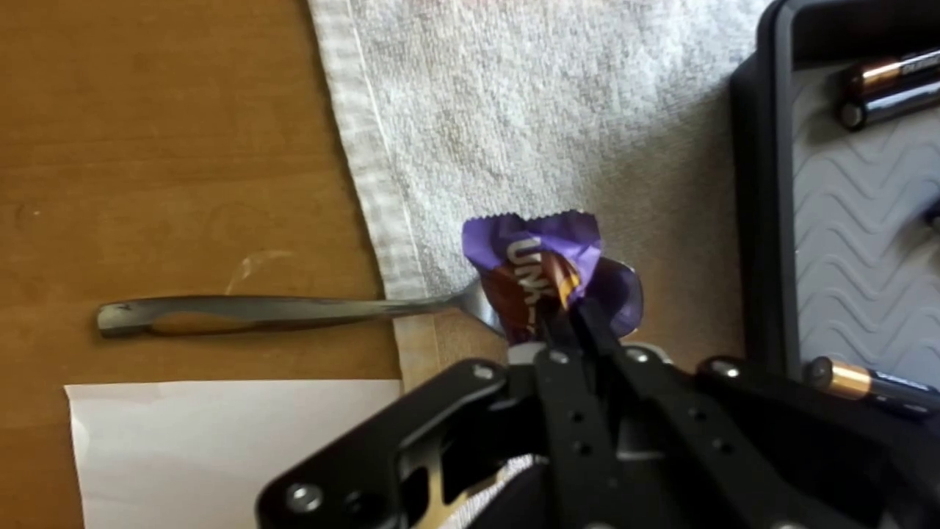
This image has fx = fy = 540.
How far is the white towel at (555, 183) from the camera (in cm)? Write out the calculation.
Physical span ≈ 14.6 cm
Endpoints: (355, 183), (733, 183)
Span in the image = 733 − 355 = 378 px
Distance from the camera = focal length × physical span ÷ span in the image = 540 × 14.6 ÷ 378 = 20.9 cm
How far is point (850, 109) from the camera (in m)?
0.196
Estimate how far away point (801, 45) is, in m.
0.184
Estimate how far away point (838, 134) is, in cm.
20.4
